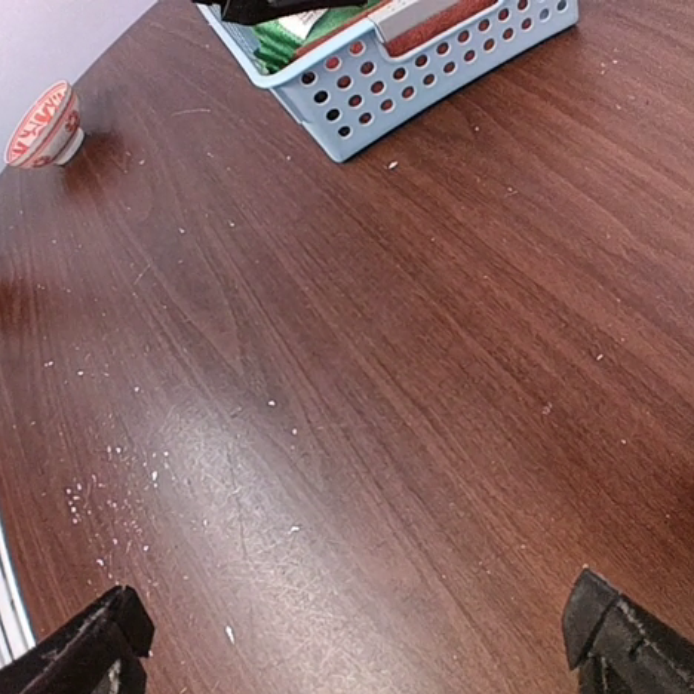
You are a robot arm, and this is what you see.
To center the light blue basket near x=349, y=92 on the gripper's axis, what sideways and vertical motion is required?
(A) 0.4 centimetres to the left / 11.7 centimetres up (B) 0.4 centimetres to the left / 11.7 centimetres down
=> A
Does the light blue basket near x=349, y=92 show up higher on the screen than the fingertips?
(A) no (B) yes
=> B
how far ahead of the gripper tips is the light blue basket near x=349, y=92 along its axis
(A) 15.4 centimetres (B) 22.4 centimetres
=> B
